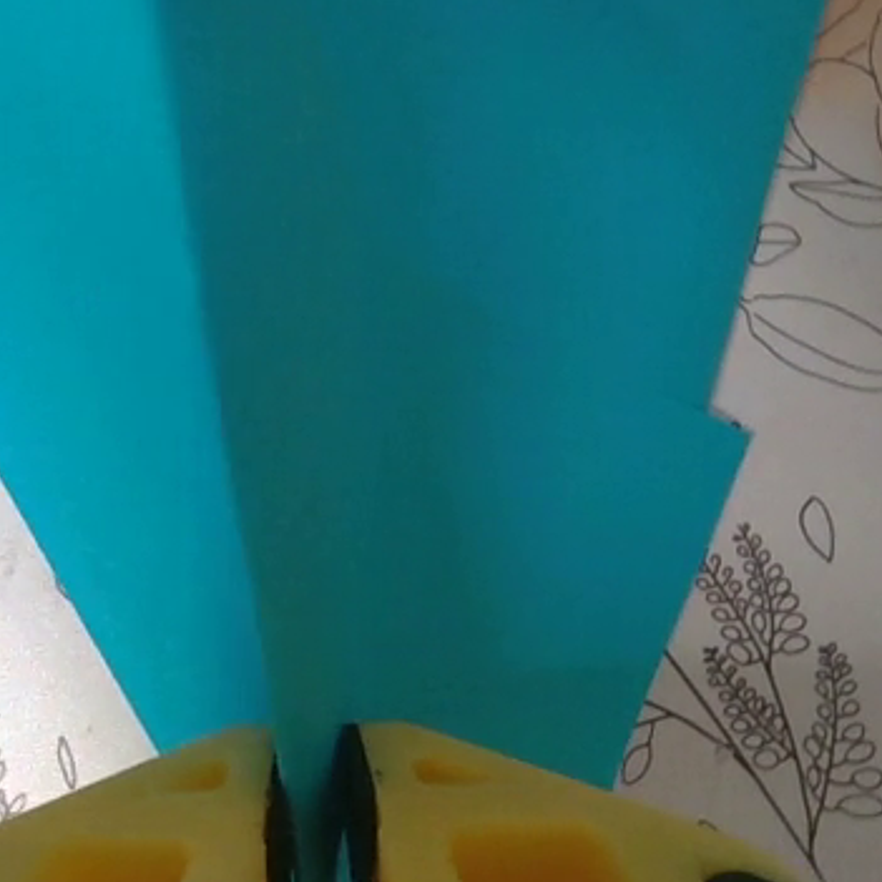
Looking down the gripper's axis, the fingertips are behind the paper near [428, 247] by 3.7 centimeters.
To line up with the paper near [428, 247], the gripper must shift right.
